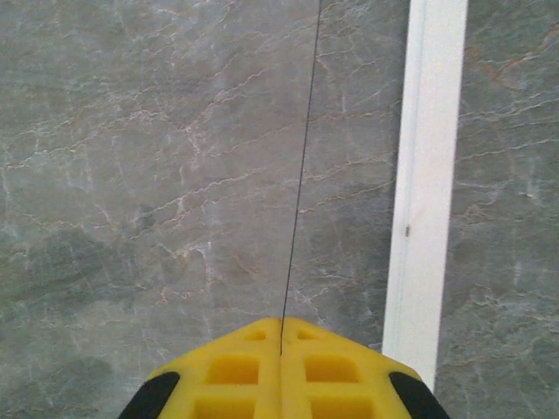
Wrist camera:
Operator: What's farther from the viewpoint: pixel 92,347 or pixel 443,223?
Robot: pixel 92,347
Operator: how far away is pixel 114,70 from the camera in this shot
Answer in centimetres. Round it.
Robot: 22
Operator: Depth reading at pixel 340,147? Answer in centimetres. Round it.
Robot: 19
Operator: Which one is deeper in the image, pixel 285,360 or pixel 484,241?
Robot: pixel 484,241
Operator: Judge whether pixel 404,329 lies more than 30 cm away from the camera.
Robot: No
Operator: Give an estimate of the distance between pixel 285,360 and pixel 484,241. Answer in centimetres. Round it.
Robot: 15
